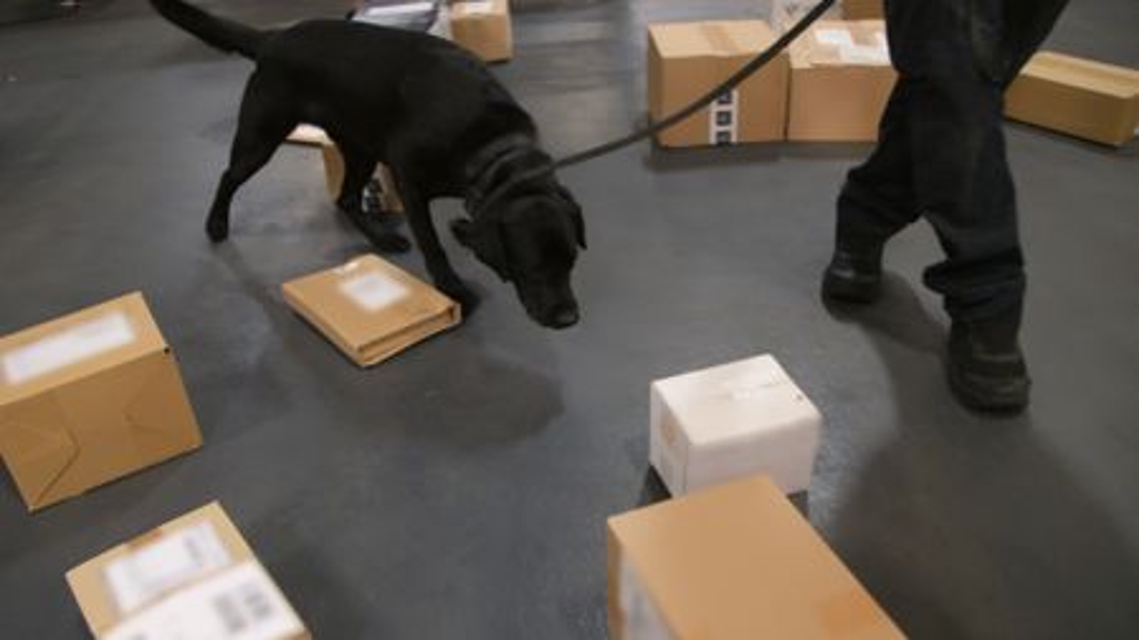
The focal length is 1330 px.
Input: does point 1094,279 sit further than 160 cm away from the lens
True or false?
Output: true
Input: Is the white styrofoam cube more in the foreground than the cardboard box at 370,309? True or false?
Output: true
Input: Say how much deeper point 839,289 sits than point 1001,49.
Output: 46 cm
